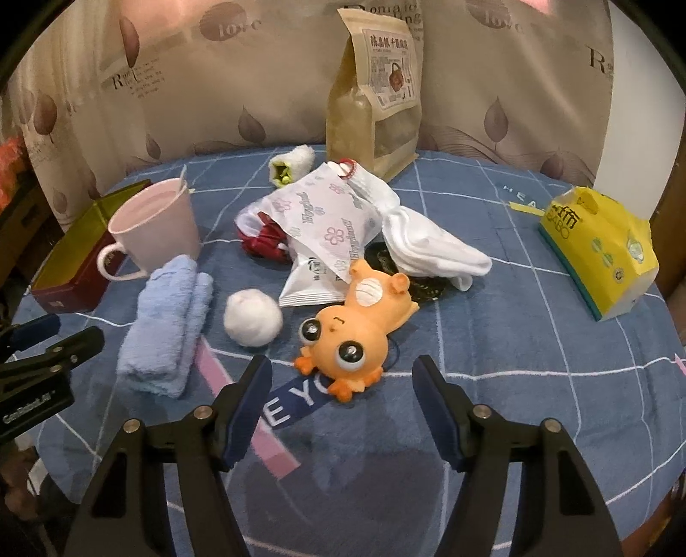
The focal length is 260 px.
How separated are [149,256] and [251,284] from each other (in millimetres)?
111

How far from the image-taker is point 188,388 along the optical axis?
0.534 feet

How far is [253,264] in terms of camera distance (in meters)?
0.24

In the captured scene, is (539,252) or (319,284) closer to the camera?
(319,284)

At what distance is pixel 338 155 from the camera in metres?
0.31

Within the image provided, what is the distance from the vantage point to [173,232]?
20.9cm

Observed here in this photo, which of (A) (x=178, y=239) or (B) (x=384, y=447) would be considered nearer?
(B) (x=384, y=447)

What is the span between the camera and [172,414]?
0.15m

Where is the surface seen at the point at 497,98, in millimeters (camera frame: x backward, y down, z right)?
(-312, -341, 275)

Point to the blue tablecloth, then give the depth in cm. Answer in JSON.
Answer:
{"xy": [514, 385], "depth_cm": 15.3}

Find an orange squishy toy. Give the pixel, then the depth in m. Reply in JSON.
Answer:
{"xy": [356, 330], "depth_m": 0.147}

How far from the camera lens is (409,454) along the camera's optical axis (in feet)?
0.43

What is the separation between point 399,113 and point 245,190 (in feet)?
0.80

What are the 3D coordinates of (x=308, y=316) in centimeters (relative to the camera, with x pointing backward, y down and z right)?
(-20.4, 2.0, -2.6)

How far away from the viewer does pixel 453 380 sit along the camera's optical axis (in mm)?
162

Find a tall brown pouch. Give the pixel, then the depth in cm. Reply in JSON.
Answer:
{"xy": [373, 85], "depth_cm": 23.8}

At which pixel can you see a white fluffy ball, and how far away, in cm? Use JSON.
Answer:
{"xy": [251, 315], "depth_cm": 16.8}

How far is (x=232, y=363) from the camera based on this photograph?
0.18 metres

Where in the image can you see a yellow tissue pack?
(600,253)

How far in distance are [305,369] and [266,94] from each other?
46.9 centimetres

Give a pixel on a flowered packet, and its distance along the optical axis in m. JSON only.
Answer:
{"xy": [329, 231], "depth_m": 0.188}

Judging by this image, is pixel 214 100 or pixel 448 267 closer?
pixel 448 267

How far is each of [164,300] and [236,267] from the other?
8.4cm
